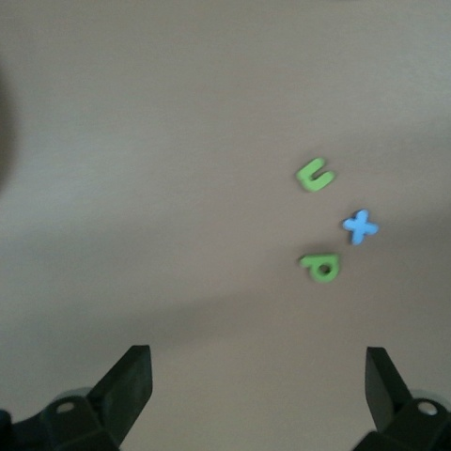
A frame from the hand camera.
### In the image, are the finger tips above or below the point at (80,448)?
Above.

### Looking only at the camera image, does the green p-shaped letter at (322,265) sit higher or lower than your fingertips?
Higher.

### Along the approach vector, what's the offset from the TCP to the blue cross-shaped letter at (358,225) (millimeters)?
~159 mm.

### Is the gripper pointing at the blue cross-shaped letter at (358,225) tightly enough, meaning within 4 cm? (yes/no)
No.

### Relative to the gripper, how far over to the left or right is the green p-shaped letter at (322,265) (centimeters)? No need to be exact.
5 cm right.

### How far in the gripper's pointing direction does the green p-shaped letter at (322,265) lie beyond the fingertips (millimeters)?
~168 mm.

